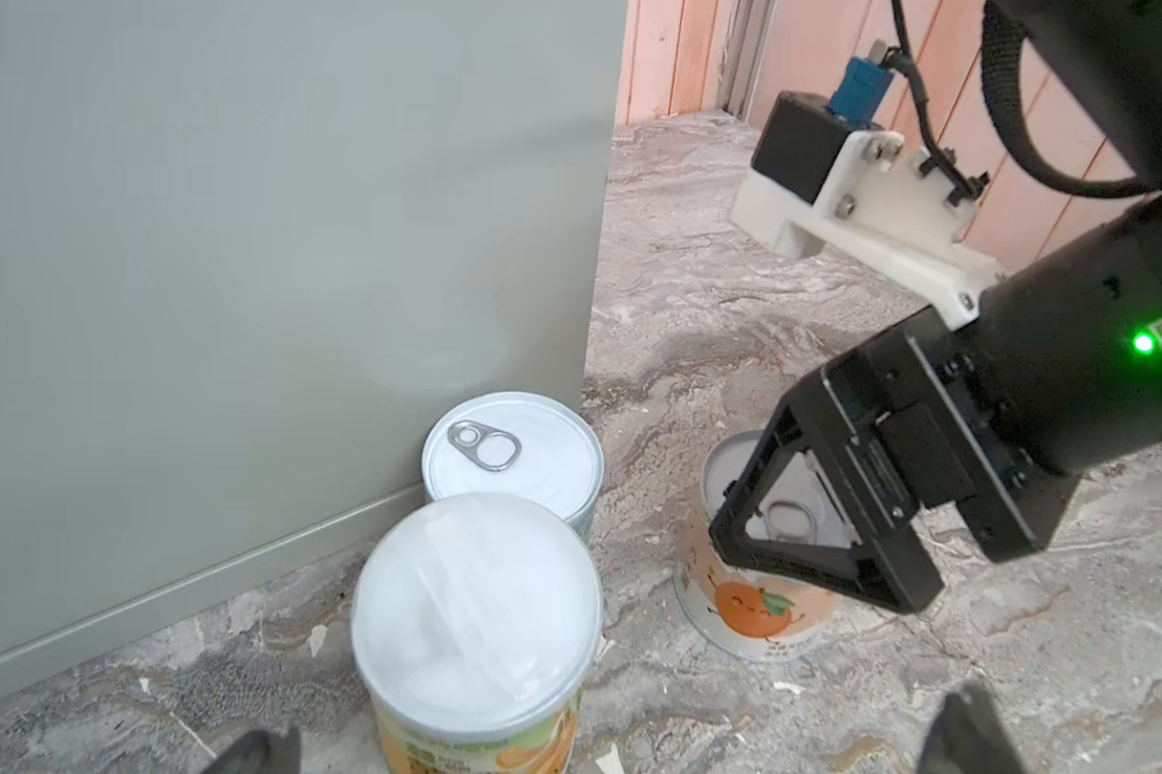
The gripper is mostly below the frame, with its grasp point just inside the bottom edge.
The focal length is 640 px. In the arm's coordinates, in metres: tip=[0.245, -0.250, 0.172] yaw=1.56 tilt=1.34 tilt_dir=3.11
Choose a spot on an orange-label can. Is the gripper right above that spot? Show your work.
Orange-label can: pixel (758, 608)
Spot straight below the gripper: below the image
Error right in the image ≈ 0.079 m
Error up in the image ≈ 0.105 m
Image right, in the arm's axes = (cos(yaw), sin(yaw)) = (cos(1.56), sin(1.56)) = (0.011, 1.000)
Image up, in the arm's axes = (-sin(yaw), cos(yaw)) = (-1.000, 0.011)
Move = error right × image right + error up × image up = 0.079 × (0.011, 1.000) + 0.105 × (-1.000, 0.011) = (-0.104, 0.080) m
New position = tip + move = (0.245, -0.250) + (-0.104, 0.080) = (0.141, -0.170) m
Length of the move = √((-0.104)² + 0.080²) = 0.131 m
Lined up (within 0.02 m)? 0.131 ≥ 0.02, so no
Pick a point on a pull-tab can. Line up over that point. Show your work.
Pull-tab can: pixel (512, 454)
Spot straight below the gripper: below the image
Error right in the image ≈ -0.025 m
Error up in the image ≈ 0.154 m
Image right, in the arm's axes = (cos(yaw), sin(yaw)) = (cos(1.56), sin(1.56)) = (0.011, 1.000)
Image up, in the arm's axes = (-sin(yaw), cos(yaw)) = (-1.000, 0.011)
Move = error right × image right + error up × image up = -0.025 × (0.011, 1.000) + 0.154 × (-1.000, 0.011) = (-0.154, -0.023) m
New position = tip + move = (0.245, -0.250) + (-0.154, -0.023) = (0.091, -0.273) m
Length of the move = √((-0.154)² + (-0.023)²) = 0.156 m
Lined up already (within 0.02 m)? 0.156 ≥ 0.02, so no
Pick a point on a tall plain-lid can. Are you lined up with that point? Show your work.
Tall plain-lid can: pixel (478, 612)
Spot straight below the gripper: below the image
Error right in the image ≈ -0.027 m
Error up in the image ≈ 0.068 m
Image right, in the arm's axes = (cos(yaw), sin(yaw)) = (cos(1.56), sin(1.56)) = (0.011, 1.000)
Image up, in the arm's axes = (-sin(yaw), cos(yaw)) = (-1.000, 0.011)
Move = error right × image right + error up × image up = -0.027 × (0.011, 1.000) + 0.068 × (-1.000, 0.011) = (-0.068, -0.026) m
New position = tip + move = (0.245, -0.250) + (-0.068, -0.026) = (0.177, -0.276) m
Length of the move = √((-0.068)² + (-0.026)²) = 0.073 m
Lined up (within 0.02 m)? 0.073 ≥ 0.02, so no
